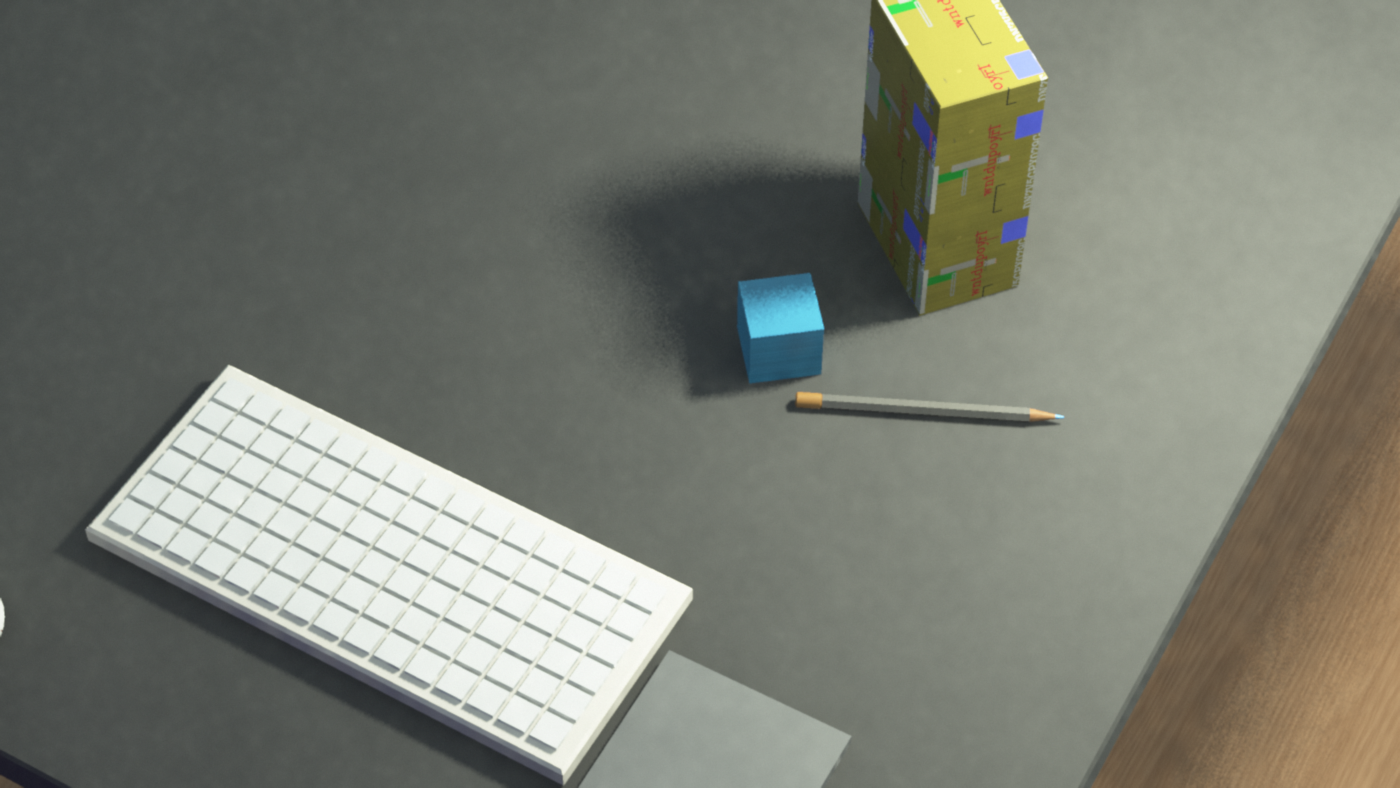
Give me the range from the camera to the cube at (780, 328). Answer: ~5 ft
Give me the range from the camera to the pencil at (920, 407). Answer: ~5 ft
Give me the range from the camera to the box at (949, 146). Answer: ~5 ft
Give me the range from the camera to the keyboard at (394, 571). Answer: ~5 ft
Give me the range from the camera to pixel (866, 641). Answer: ~5 ft
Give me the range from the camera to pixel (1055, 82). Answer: ~6 ft
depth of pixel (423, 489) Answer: ~5 ft
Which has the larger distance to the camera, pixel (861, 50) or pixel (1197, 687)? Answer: Pixel (1197, 687)
